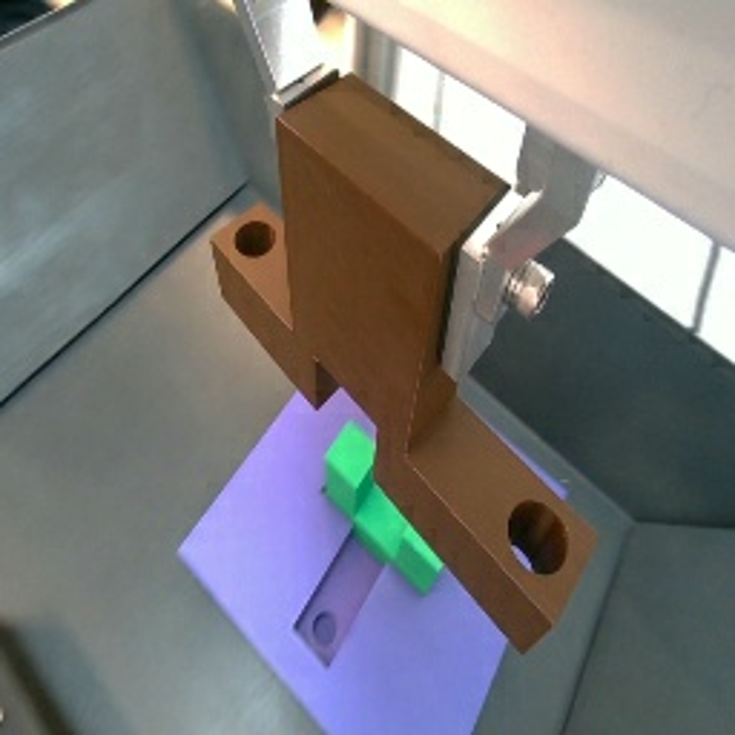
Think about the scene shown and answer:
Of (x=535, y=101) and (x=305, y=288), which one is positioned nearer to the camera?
(x=535, y=101)

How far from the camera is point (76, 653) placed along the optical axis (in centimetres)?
35.9

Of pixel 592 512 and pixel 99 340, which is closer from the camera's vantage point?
pixel 592 512

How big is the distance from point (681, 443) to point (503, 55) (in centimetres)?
40.4

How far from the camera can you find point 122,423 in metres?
0.441

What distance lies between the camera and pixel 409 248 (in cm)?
10.8

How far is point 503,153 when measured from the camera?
0.440 metres

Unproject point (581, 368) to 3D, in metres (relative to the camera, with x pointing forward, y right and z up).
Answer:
(0.412, 0.205, -0.001)

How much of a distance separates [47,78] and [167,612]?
41.7cm

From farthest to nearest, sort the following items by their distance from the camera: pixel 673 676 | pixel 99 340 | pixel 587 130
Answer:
pixel 99 340
pixel 673 676
pixel 587 130

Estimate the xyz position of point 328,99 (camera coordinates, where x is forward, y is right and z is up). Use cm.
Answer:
(13.0, -0.9, 5.9)

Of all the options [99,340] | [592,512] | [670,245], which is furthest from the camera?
[99,340]

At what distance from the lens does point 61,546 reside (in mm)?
390

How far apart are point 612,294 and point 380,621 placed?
274 millimetres

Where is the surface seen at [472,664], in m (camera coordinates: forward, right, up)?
(0.325, 0.082, -0.163)

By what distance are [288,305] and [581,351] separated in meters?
0.318

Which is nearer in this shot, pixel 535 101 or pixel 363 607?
pixel 535 101

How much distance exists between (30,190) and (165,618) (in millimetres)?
346

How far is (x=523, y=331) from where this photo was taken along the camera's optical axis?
1.426ft

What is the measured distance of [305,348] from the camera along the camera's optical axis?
178mm

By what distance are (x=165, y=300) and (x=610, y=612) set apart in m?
0.505

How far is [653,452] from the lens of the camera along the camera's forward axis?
39.6 centimetres

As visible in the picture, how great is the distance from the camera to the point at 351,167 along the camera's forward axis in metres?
0.115
